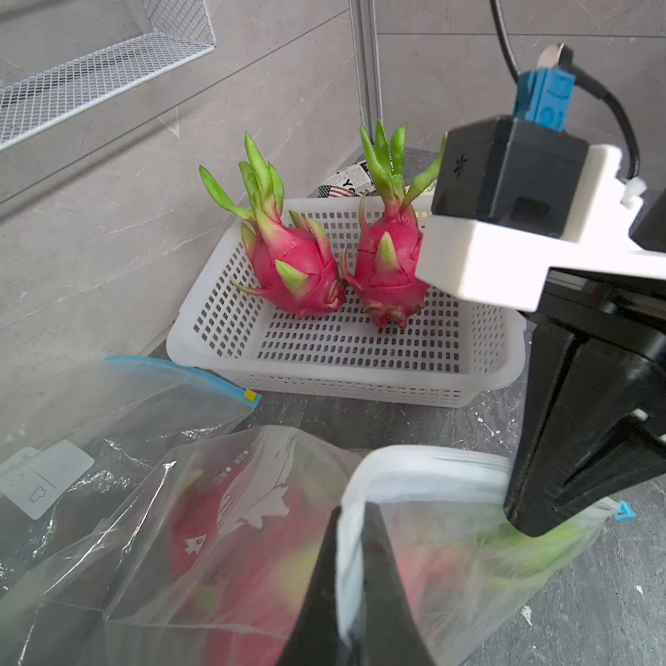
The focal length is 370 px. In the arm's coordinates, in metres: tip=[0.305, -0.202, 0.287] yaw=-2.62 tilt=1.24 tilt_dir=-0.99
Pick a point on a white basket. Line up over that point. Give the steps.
White basket: at (191, 346)
Going straight down, the gripper lands at: (411, 646)
Error right in the image ~ -0.202 m
Error up in the image ~ 0.223 m
Image right, in the arm's axes = (cos(yaw), sin(yaw)) = (cos(-2.62), sin(-2.62)) = (-0.867, -0.498)
Image up, in the arm's axes = (-sin(yaw), cos(yaw)) = (0.498, -0.867)
Move = error right * image right + error up * image up = -0.202 * (-0.867, -0.498) + 0.223 * (0.498, -0.867) = (0.286, -0.093) m
Goal = tip + move = (0.305, -0.202) + (0.286, -0.093) = (0.591, -0.295) m
Length of the move = sqrt(0.286**2 + (-0.093)**2) = 0.301 m
Lined up already (within 0.02 m)? 0.301 >= 0.02, so no
